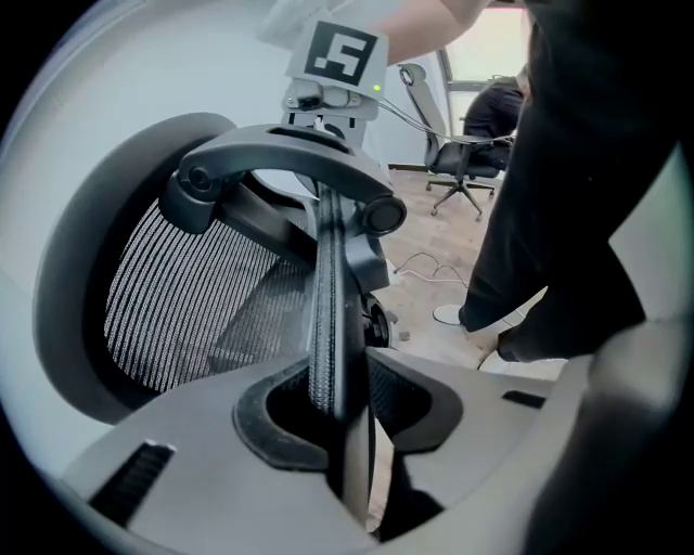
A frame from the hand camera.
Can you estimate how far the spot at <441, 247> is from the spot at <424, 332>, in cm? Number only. 68.9
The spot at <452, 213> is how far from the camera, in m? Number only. 1.324
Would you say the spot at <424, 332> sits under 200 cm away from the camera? yes
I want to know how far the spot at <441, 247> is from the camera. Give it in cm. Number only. 119.4
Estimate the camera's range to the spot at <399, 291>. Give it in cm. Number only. 115.8
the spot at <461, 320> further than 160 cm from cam no
